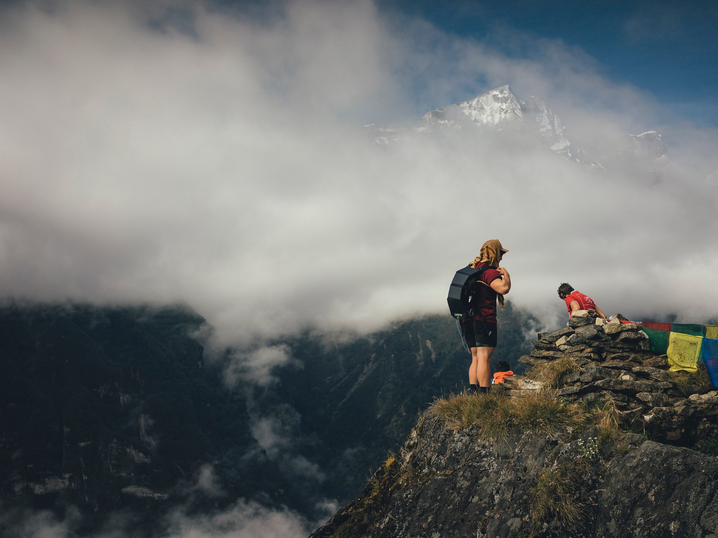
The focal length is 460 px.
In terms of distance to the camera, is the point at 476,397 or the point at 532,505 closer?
the point at 532,505

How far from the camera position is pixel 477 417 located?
981cm

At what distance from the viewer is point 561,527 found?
7302 mm

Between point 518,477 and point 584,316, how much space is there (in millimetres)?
5726

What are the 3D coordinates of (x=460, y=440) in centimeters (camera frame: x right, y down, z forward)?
(225, 375, 991)

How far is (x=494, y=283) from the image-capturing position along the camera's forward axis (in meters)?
10.5

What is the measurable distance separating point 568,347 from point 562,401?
2.84 m

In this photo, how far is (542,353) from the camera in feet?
39.9

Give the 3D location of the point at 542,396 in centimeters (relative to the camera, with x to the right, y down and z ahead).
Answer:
(383, 264, 925)

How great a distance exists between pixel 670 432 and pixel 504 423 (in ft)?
10.1

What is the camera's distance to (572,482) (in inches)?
294

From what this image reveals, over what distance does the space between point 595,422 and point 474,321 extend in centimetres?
343

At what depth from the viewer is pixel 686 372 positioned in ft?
32.4

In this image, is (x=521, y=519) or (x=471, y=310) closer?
(x=521, y=519)

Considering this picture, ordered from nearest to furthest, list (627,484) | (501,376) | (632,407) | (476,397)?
(627,484), (632,407), (476,397), (501,376)

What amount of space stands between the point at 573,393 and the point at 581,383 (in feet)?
1.21

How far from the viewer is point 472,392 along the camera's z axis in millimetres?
11117

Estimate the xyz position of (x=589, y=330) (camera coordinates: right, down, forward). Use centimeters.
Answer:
(592, 158, 1133)

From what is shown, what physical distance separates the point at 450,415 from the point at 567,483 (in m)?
3.22

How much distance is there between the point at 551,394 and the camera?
370 inches

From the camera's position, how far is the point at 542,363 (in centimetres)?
1152

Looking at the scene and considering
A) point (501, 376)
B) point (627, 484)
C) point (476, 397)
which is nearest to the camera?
point (627, 484)

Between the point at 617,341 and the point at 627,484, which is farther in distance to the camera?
the point at 617,341
